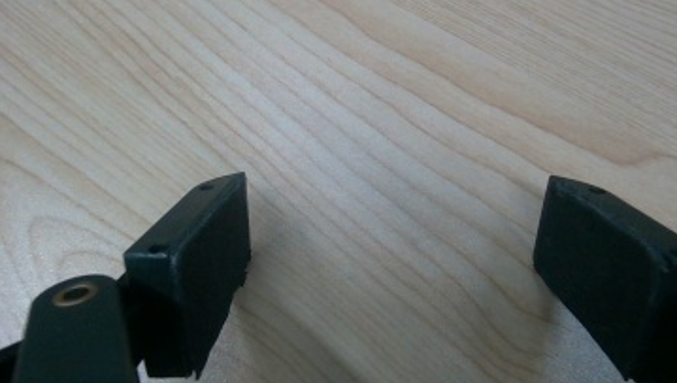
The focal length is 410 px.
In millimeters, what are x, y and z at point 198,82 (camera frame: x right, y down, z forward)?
(-46, -36, 137)

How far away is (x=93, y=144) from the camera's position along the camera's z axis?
129mm

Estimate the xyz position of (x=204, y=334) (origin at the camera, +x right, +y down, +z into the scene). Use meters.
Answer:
(-0.023, 0.025, 0.073)

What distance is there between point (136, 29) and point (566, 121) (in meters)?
0.15

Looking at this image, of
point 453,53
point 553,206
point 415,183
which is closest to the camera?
point 553,206

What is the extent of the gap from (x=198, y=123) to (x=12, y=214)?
0.190 feet

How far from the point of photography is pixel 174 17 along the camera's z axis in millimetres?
150

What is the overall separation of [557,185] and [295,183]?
0.224 ft

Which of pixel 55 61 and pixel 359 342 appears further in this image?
pixel 55 61

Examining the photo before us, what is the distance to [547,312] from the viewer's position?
0.10m

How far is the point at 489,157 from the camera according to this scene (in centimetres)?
12.0

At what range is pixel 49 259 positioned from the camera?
114 millimetres

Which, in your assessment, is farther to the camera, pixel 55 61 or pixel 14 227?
pixel 55 61

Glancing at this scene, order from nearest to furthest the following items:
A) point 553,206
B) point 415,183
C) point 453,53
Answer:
point 553,206 → point 415,183 → point 453,53

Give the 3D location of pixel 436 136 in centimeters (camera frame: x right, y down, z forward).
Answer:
(3.0, -1.7, 12.3)

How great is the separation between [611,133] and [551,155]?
2.2 centimetres

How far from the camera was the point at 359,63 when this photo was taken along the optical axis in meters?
0.14

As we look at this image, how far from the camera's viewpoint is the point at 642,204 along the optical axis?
0.365ft

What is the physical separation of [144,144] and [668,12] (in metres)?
0.19

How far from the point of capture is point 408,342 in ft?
0.33

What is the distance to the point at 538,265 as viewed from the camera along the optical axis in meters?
0.10

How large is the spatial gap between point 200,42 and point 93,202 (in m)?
0.07

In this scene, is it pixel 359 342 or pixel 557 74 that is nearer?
pixel 359 342
